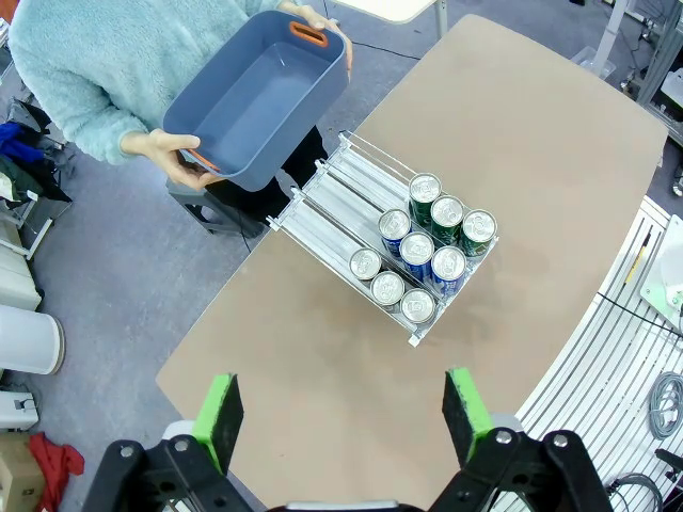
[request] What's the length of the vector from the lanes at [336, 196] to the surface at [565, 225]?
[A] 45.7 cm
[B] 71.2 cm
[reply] [A]
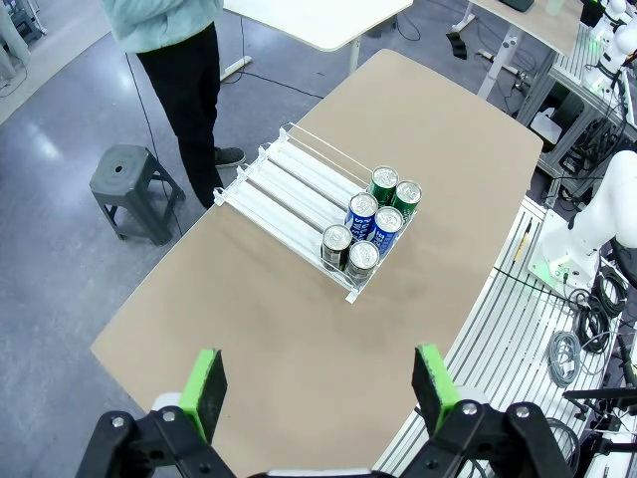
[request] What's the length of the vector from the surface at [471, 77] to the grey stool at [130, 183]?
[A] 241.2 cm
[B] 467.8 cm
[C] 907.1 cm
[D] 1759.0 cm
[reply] [A]
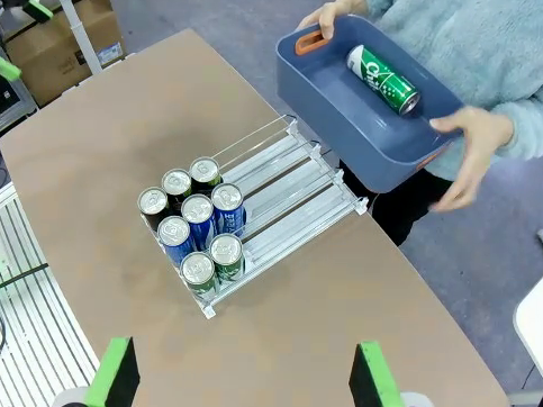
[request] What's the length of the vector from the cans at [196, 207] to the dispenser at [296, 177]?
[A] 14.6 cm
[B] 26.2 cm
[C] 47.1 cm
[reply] [B]
